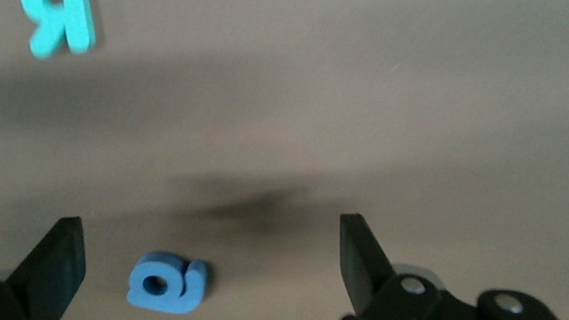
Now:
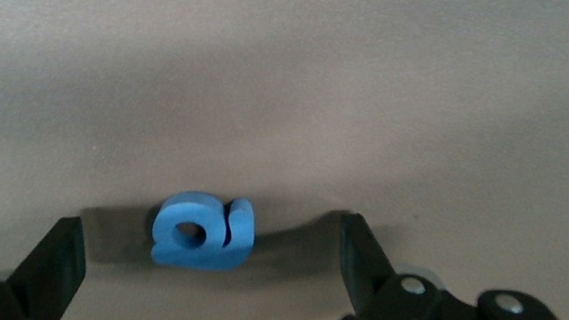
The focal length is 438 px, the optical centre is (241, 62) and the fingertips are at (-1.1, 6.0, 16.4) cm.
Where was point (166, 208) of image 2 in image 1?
[141, 264]
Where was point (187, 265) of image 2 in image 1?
[152, 307]
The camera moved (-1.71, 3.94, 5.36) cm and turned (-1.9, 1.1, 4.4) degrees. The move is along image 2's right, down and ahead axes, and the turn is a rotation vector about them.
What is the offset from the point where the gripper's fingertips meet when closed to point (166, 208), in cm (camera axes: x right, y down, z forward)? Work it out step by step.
In image 1: (141, 264)
Lens distortion: small
Corrected for the turn = (141, 264) rotated by (1.9, -1.1, -4.4) degrees = (149, 255)
Shift in y = 255 - 208 = 47 px
Pixels from centre = 255 - 62 = 193 px
Depth = (focal length · move down - pixels from centre · move ahead) / shift = (438 · 3.94 - 193 · 5.36) / 47 = (1725.72 - 1034.48) / 47 = 691.24 / 47 = 14.7 cm
Right of the camera = (x - centre x) · depth / focal length = (166 - 241) · 14.7 / 438 = -2.5 cm
Down from the camera = (y - centre y) · depth / focal length = (208 - 62) · 14.7 / 438 = 4.9 cm
From the fingertips = (right, down, depth) - fingertips = (-2.5, 4.9, 14.7) - (-1.1, 6.0, 16.4) = (-1.4, -1.1, -1.7) cm
Is that point where the fingertips would close? maybe
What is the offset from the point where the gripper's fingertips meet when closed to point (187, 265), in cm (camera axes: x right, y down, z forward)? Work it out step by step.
In image 1: (152, 307)
Lens distortion: small, but the shift is too small to rely on once the turn is undone
Depth ≈ 14.4 cm
Right of the camera = (x - centre x) · depth / focal length = (187 - 241) · 14.4 / 438 = -1.8 cm
Down from the camera = (y - centre y) · depth / focal length = (265 - 62) · 14.4 / 438 = 6.7 cm
From the fingertips = (right, down, depth) - fingertips = (-1.8, 6.7, 14.4) - (-1.1, 6.0, 16.4) = (-0.7, 0.7, -2.0) cm
Is that point where the fingertips would close? yes
